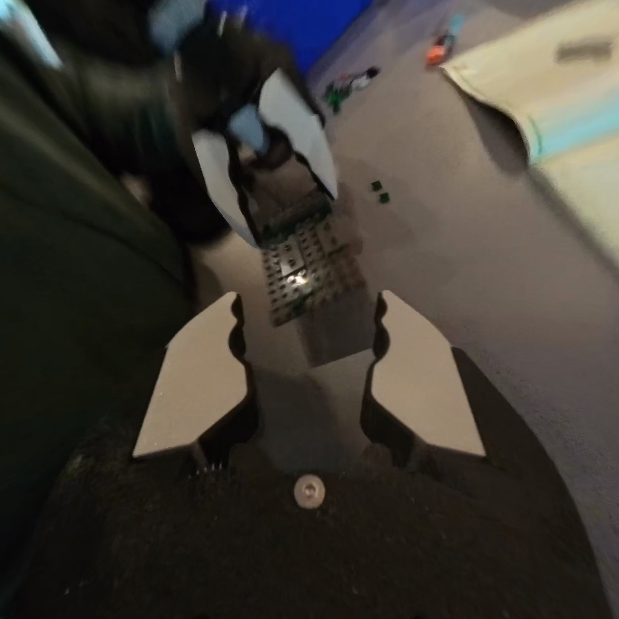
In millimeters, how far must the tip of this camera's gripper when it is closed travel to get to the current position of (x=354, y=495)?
105

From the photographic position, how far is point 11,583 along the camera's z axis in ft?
0.511

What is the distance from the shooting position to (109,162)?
33.5cm

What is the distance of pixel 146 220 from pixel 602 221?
1.235 ft

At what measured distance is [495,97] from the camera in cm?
23.6

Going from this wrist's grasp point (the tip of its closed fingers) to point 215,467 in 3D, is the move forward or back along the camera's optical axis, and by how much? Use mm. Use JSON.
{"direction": "back", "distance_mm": 76}

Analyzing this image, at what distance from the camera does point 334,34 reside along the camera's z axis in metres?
0.405

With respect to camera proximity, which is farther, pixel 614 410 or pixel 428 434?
pixel 614 410

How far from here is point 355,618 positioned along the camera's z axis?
3.6cm

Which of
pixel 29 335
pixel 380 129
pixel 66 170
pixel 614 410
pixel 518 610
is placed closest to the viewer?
pixel 518 610

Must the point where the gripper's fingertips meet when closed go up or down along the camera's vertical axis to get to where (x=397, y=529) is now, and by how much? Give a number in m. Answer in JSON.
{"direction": "down", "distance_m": 0.046}

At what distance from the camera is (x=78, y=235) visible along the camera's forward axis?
200mm

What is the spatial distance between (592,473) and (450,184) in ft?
0.709

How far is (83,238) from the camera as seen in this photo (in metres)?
0.202

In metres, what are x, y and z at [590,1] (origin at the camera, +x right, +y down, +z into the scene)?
(0.288, -0.315, 0.266)

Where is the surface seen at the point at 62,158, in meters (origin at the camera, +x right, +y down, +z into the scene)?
(-0.205, -0.126, 0.216)

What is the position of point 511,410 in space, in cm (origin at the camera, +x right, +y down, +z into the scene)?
(5.3, 2.7, 6.9)

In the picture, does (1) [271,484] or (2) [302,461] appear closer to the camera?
(1) [271,484]

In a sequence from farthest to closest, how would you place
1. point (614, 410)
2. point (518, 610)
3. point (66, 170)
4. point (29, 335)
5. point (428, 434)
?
point (66, 170) > point (29, 335) > point (614, 410) > point (428, 434) > point (518, 610)

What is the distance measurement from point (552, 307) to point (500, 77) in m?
0.247

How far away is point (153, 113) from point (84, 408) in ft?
1.014

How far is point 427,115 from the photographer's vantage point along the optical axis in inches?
10.85

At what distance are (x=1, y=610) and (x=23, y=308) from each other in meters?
0.180

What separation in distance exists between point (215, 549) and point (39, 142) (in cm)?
30.7

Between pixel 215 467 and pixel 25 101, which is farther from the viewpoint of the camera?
pixel 25 101

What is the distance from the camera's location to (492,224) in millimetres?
200

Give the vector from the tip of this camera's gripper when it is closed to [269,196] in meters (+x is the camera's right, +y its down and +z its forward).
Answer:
(-0.048, -0.125, 0.163)
